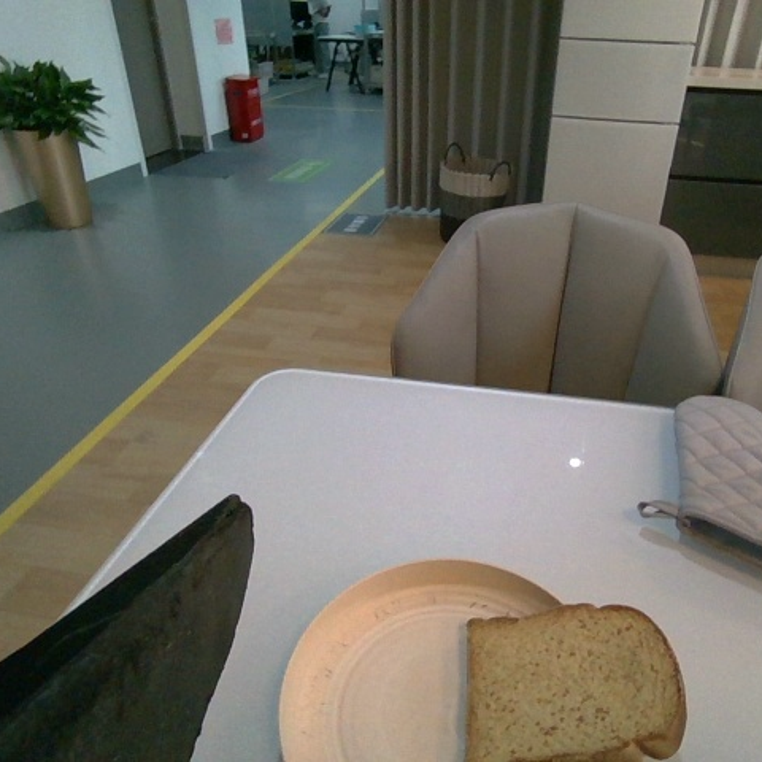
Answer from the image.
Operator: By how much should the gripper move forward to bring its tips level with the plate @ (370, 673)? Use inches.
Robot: 8.5 in
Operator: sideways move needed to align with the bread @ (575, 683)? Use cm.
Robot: 7.2 cm right
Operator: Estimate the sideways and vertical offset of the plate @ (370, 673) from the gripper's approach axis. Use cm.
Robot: 6.6 cm left / 33.8 cm down
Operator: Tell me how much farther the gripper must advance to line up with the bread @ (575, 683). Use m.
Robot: 0.180 m
